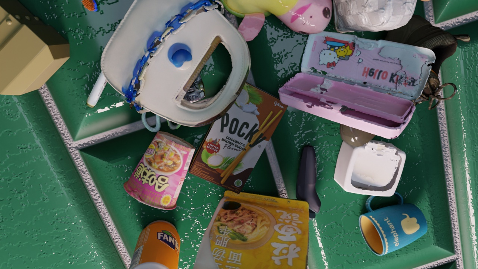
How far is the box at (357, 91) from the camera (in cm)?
53.5
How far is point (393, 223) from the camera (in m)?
0.629
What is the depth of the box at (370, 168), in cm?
63.1
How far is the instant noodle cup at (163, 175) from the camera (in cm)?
58.7
